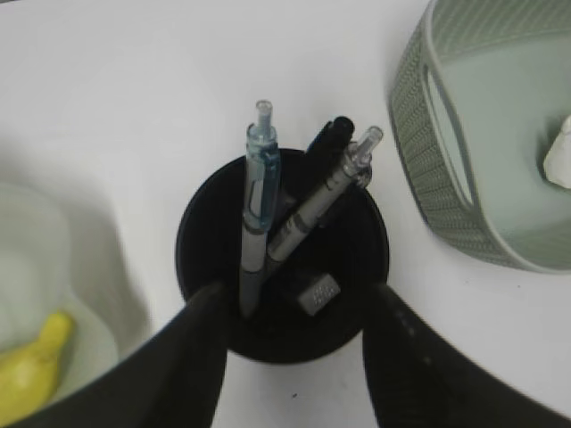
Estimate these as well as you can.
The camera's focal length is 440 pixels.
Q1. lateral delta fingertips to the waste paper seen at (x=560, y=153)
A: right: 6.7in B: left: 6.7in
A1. A

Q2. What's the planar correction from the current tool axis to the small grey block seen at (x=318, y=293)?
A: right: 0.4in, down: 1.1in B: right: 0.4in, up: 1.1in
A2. A

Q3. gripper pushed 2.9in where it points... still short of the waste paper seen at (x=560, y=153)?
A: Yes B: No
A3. A

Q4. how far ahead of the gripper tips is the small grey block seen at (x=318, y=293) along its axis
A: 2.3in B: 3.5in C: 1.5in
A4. A

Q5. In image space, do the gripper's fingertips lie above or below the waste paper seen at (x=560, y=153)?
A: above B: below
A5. B

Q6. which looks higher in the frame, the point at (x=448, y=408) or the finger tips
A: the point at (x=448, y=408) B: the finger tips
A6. B

